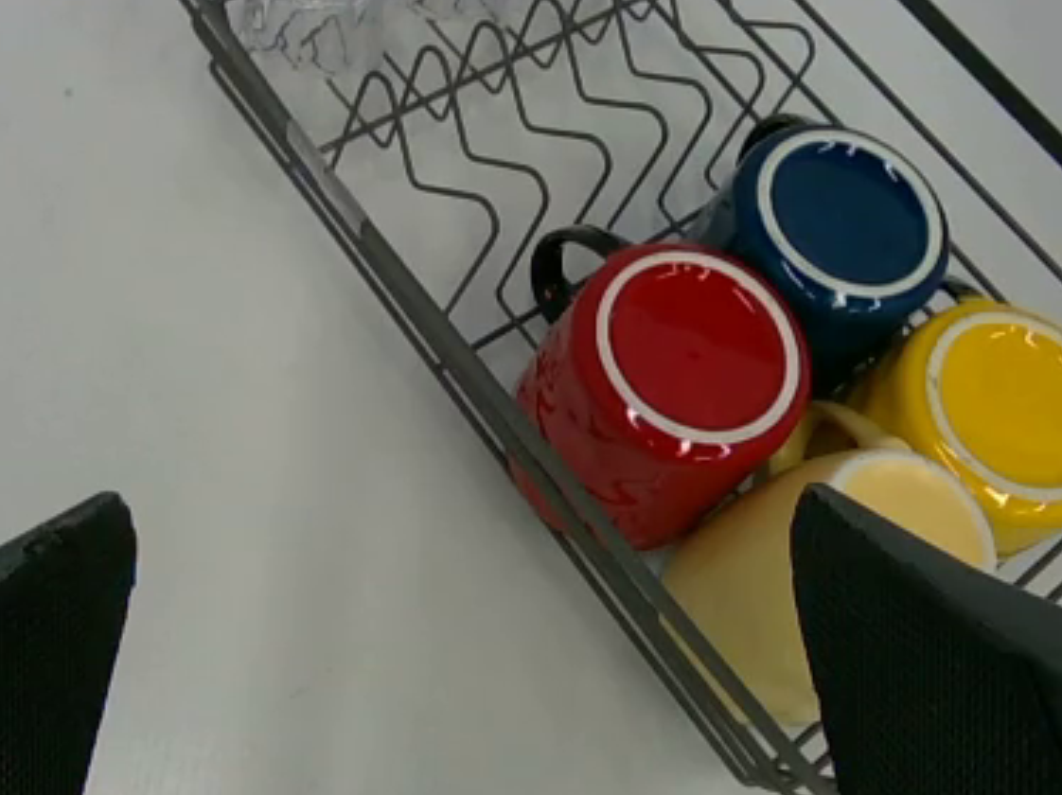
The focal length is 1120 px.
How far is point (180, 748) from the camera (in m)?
0.385
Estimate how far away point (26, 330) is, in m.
0.437
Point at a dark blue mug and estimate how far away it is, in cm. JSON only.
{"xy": [824, 211], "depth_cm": 39.4}
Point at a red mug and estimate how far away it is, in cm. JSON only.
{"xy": [665, 381], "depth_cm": 35.1}
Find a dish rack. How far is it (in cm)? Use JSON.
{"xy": [603, 106], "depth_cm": 52.1}
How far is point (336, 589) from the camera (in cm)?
41.5
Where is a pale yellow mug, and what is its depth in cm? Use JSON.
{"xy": [728, 574], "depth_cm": 36.2}
